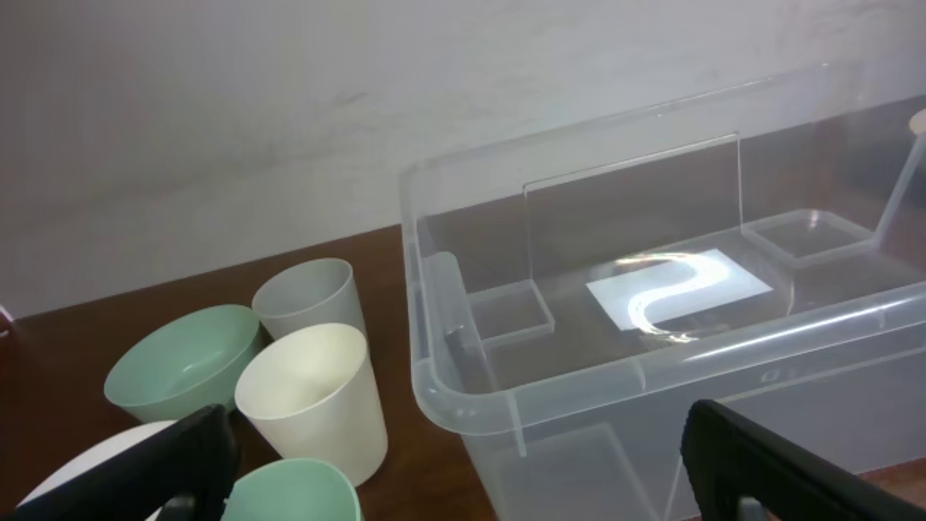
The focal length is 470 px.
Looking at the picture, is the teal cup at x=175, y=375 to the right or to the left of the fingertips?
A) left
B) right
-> A) left
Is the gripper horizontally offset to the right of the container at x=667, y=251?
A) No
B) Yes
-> A) No
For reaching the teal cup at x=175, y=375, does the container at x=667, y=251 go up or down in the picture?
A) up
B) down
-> B) down
